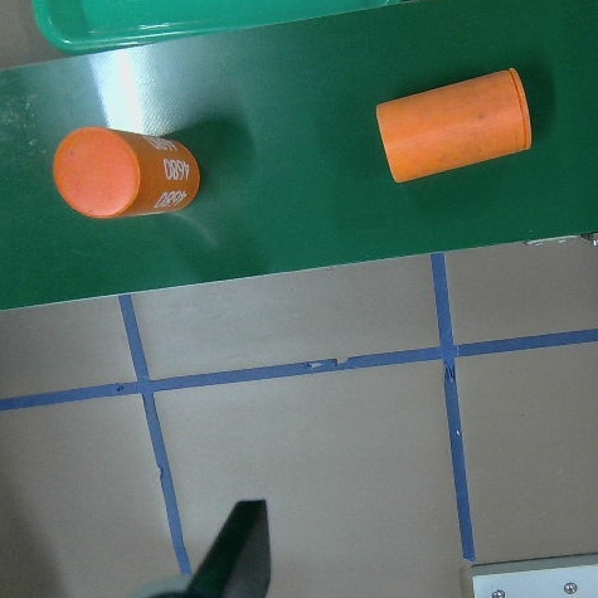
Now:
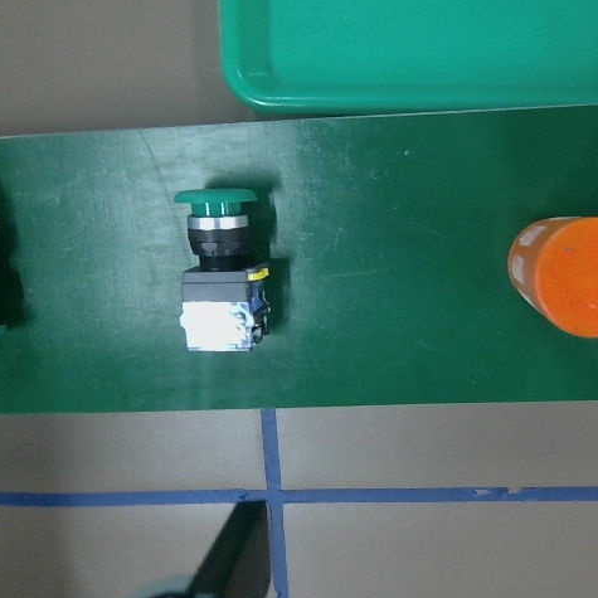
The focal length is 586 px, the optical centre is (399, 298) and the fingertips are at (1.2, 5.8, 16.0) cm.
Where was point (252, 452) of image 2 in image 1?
[120, 348]
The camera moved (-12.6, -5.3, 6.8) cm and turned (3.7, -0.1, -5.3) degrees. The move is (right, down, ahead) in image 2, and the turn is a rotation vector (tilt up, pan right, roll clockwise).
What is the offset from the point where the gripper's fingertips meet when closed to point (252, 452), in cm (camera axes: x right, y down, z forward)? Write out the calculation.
In image 1: (120, 348)
Lens distortion: small
Corrected for the turn = (120, 348) rotated by (-3.7, 0.1, 5.3) degrees = (114, 360)
Shift in x = 114 - 252 = -138 px
Pixels from centre = 114 - 399 = -285 px
Depth = (focal length * move right - pixels from centre * move ahead) / shift = (586 * (-12.6) - (-285) * 6.8) / (-138) = (-7383.6 - (-1938)) / (-138) = -5445.6 / (-138) = 39.5 cm
Right of the camera = (x - centre x) * depth / focal length = (252 - 399) * 39.5 / 586 = -9.9 cm
Down from the camera = (y - centre y) * depth / focal length = (452 - 298) * 39.5 / 586 = 10.4 cm
Offset = (right, down, depth) - fingertips = (-9.9, 10.4, 39.5) - (1.2, 5.8, 16.0) = (-11.1, 4.6, 23.5) cm
Between the fingers? no
